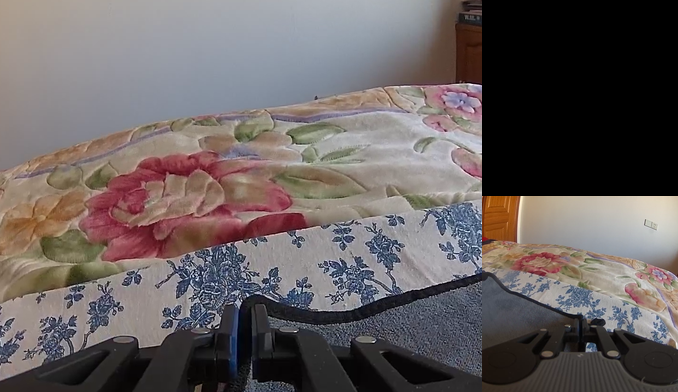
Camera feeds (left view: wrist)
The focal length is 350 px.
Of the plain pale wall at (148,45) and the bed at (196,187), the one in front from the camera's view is the bed.
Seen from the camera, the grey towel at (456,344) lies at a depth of 162 mm.
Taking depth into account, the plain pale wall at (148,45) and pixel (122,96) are 230 mm apart.
